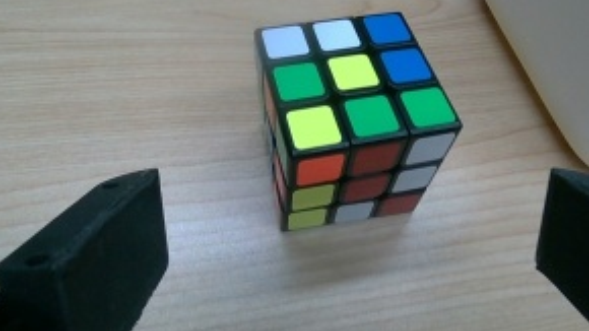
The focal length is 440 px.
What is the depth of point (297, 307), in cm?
15.9
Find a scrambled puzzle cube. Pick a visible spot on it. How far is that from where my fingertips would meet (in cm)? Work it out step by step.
Where the fingertips would meet: at (346, 194), depth ≈ 11.4 cm
Scrambled puzzle cube: at (360, 118), depth ≈ 13.5 cm
Ahead = object depth − fingertip depth = 13.5 − 11.4 = 2.1 cm
Right of the fingertips ≈ 0.6 cm
Down from the fingertips ≈ -2.2 cm
Straight-line distance = √(ahead² + right² + down²) = √(2.1² + 0.6² + (-2.2)²) = 3.1 cm
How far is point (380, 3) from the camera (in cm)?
25.5
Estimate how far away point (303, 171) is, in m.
0.135
